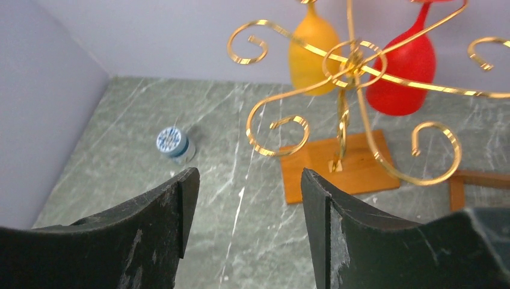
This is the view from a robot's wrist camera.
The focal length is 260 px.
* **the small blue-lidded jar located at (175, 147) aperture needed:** 6.0 centimeters.
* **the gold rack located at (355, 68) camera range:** 24.5 centimeters.
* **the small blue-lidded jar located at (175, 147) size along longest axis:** 9.1 centimeters.
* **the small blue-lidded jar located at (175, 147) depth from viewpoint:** 55.3 centimeters.
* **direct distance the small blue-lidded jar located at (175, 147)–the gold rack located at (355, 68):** 41.6 centimeters.
